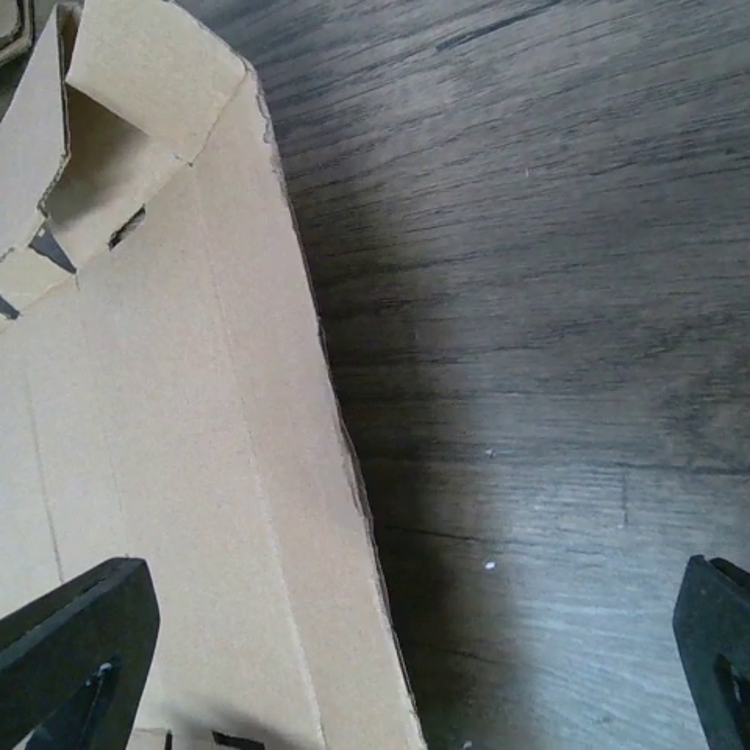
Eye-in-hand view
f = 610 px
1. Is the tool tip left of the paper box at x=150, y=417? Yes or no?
No.
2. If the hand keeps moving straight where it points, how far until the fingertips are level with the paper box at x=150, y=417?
The paper box at x=150, y=417 is 11.6 centimetres ahead.
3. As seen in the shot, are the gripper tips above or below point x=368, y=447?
The gripper tips appear below point x=368, y=447 in the shot.
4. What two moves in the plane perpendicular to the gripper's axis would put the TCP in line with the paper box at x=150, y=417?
Go 9.4 centimetres left and 3.4 centimetres down.
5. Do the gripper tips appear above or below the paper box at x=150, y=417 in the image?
In the image, the gripper tips are below the paper box at x=150, y=417.
